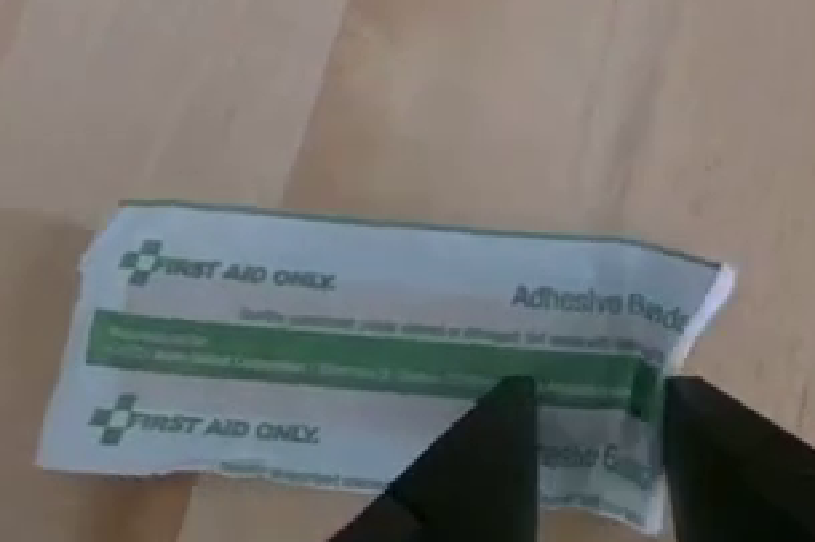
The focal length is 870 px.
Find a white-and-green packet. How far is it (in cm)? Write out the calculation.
Pixel: (289, 340)
Edge pixels: (73, 326), (658, 388)
Size in the image = √((658 - 73)² + (388 - 326)²) = 588 px
Real size ≈ 5.8 cm
Distance from the camera = focal length × real size / size in the image = 870 × 5.8 / 588 = 8.6 cm
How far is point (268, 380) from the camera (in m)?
0.084
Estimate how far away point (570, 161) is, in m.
0.088
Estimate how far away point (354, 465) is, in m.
0.082
